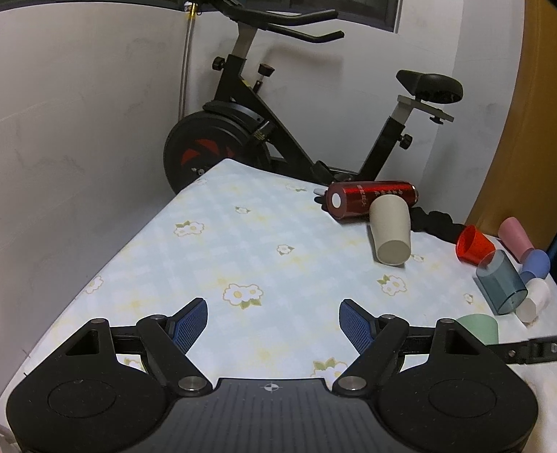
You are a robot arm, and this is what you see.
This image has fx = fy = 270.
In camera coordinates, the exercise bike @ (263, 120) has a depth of thirty-four inches.
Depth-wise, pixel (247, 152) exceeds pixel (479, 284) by twenty-two inches.
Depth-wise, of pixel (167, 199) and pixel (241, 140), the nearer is pixel (241, 140).
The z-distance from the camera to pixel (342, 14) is thirty-four inches.
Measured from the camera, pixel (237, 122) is thirty-five inches away.
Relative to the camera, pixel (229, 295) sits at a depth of twelve inches.
